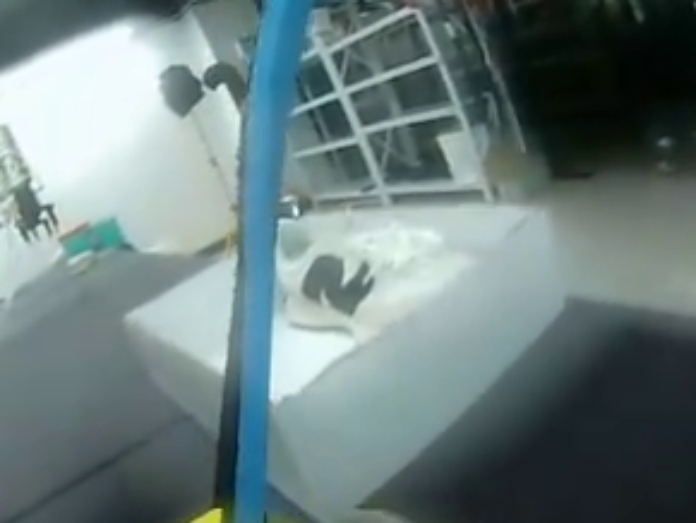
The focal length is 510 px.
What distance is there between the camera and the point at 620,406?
29.5 cm

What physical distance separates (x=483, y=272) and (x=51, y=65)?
4.76 meters

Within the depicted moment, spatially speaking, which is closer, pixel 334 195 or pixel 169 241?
pixel 169 241

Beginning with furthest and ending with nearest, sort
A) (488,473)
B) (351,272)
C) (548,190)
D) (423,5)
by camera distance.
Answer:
(548,190), (423,5), (351,272), (488,473)

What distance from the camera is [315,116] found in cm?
504.9

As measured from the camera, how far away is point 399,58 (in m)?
4.00

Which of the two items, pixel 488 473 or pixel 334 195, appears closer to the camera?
pixel 488 473

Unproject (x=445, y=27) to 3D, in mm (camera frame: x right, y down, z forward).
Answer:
(678, -1510, 3007)

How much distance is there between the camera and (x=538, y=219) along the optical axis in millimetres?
394

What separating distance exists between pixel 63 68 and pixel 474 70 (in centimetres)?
347.9

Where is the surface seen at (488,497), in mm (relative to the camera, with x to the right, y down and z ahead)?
(88, 135, 270)

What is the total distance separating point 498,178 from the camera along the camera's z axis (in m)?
3.19

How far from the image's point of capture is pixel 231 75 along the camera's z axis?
466.5cm

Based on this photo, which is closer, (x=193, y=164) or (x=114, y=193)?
(x=114, y=193)

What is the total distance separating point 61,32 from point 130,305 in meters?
4.14

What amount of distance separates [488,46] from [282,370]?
10.403 feet

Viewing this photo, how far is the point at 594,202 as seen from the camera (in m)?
2.77

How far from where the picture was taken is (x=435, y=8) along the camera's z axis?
295.4cm

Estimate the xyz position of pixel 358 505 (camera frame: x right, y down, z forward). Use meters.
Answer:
(0.011, 0.154, 0.298)

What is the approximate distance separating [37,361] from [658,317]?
3.731 ft

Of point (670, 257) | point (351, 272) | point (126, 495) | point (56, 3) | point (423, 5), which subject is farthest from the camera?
point (56, 3)

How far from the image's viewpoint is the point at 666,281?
5.738ft

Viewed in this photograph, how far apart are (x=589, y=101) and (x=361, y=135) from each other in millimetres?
2288
